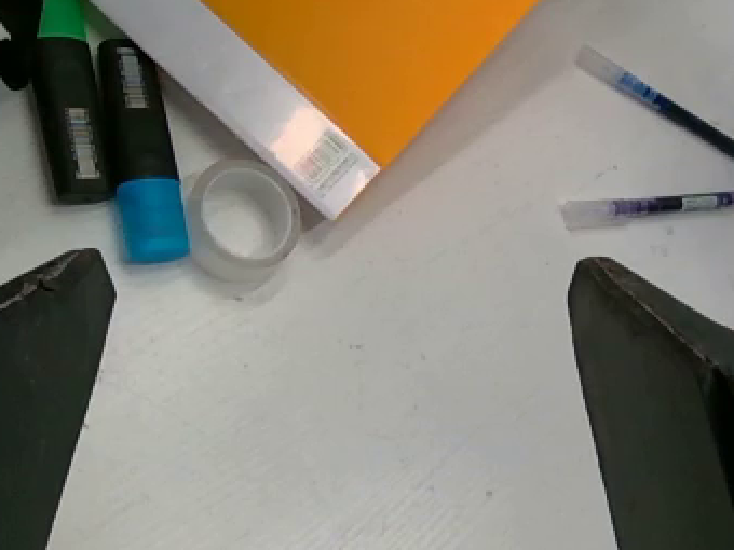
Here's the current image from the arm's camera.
To be level with the black marker near <63, 74>, the gripper must still advance 177 millimeters.
With respect to the fingers, the blue-capped marker near <594, 63> is located on the right.
The blue-capped highlighter sits 237 millimeters from the gripper's fingertips.
Looking down the gripper's axis, the fingertips are behind the blue-capped marker near <594, 63> by 309 millimeters.
The arm's lateral step to align the jaws with the black marker near <63, 74> is 123 millimeters left.
